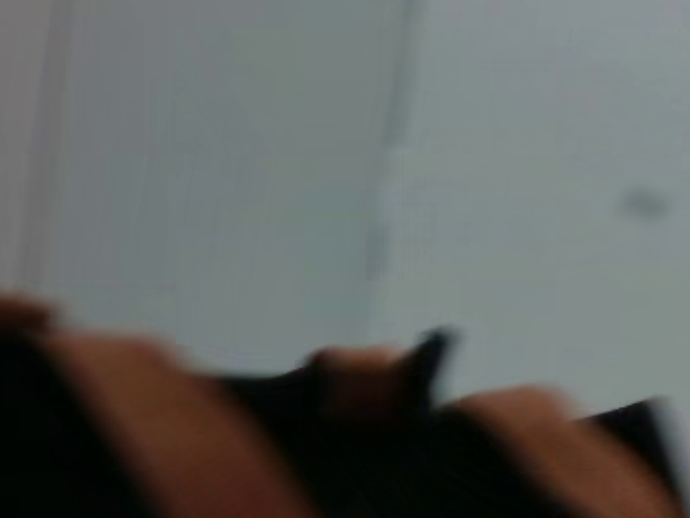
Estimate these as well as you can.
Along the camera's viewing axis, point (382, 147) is 95 centimetres out.
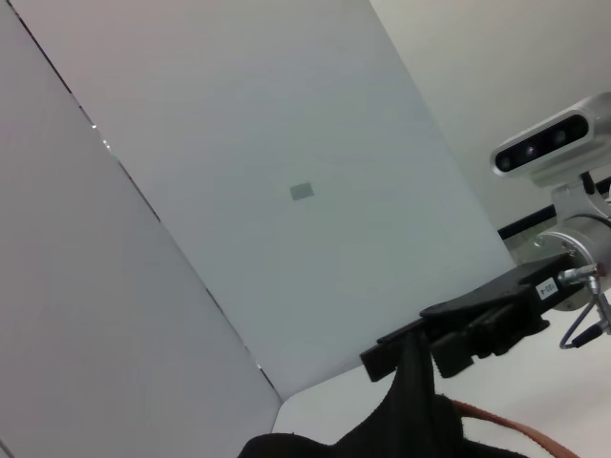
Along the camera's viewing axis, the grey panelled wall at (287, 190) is 82 centimetres out.
